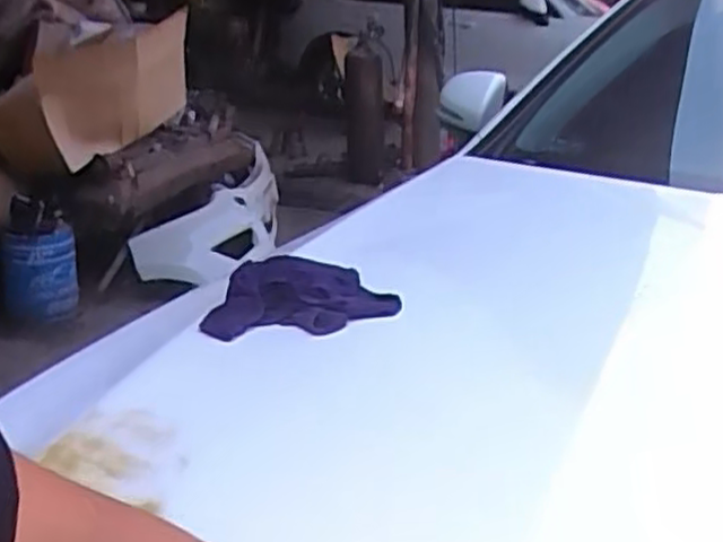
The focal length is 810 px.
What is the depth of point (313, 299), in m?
0.835
